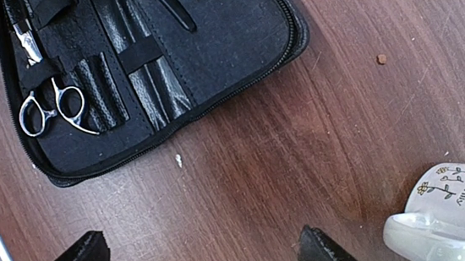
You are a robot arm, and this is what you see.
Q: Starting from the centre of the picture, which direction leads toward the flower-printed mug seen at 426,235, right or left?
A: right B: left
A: A
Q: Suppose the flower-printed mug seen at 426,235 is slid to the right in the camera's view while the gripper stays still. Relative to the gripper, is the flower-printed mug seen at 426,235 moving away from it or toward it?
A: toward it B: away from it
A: B
